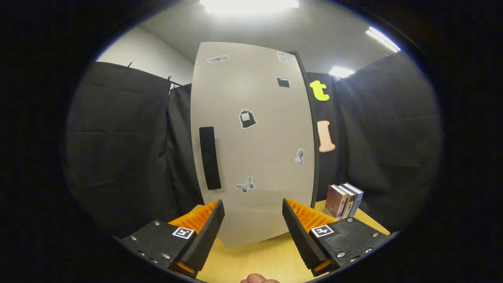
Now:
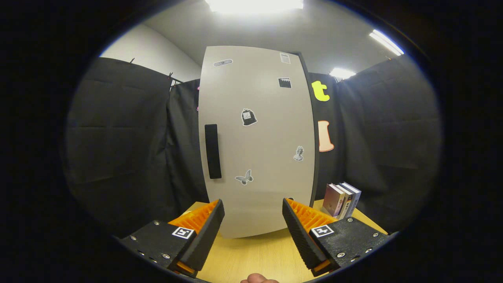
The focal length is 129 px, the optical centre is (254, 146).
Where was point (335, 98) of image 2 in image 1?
[334, 97]
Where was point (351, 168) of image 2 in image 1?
[352, 168]
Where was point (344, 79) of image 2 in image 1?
[344, 77]
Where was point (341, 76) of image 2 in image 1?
[340, 75]
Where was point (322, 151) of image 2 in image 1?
[322, 151]
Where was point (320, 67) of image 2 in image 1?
[319, 66]
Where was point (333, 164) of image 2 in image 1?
[334, 165]
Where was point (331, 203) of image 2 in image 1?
[333, 204]
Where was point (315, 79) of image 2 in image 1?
[314, 79]
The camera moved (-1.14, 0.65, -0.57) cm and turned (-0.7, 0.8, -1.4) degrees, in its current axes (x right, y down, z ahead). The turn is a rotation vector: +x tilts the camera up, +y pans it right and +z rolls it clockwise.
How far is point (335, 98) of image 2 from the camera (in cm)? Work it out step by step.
Same point in image 1: (334, 97)
Lens distortion: too large to triangulate
Estimated depth ≈ 99.7 cm
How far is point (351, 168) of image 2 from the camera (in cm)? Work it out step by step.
Same point in image 1: (352, 168)
Lens distortion: too large to triangulate
Estimated depth ≈ 89.7 cm
